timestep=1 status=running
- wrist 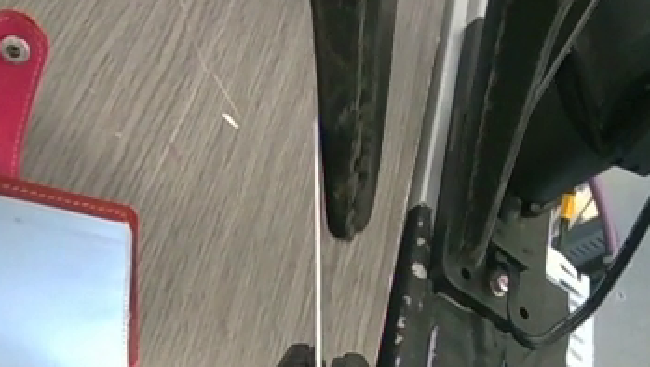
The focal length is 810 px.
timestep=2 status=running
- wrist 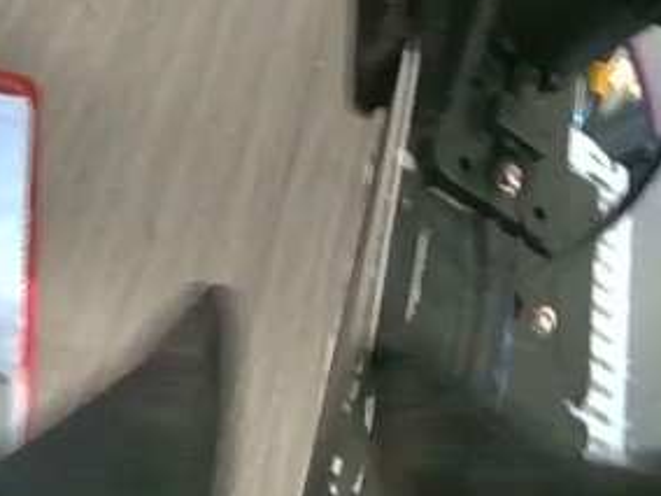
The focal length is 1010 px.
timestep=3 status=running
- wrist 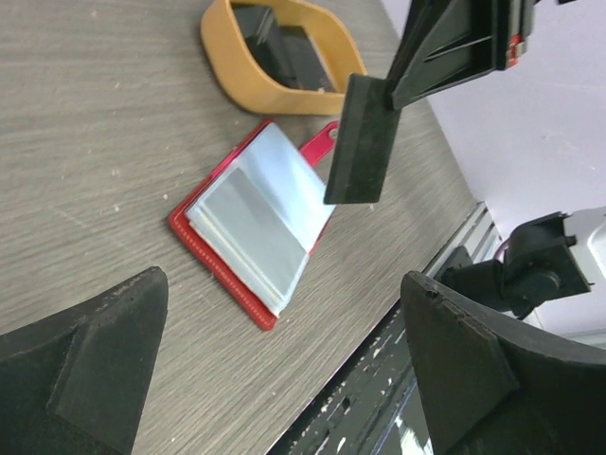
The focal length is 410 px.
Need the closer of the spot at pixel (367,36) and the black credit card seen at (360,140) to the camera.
The black credit card seen at (360,140) sits closer.
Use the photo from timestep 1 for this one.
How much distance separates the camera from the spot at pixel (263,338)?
Around 11.8 inches.
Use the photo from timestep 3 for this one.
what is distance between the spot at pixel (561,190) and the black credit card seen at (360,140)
Just about 22.5 inches.
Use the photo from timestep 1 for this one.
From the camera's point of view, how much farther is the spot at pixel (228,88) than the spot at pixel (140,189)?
About 2.1 inches further away.
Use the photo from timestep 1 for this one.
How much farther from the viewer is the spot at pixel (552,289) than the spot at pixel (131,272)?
About 5.8 inches further away.
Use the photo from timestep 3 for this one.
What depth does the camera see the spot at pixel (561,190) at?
It's about 27.1 inches away.
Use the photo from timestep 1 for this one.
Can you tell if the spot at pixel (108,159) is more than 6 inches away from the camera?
Yes
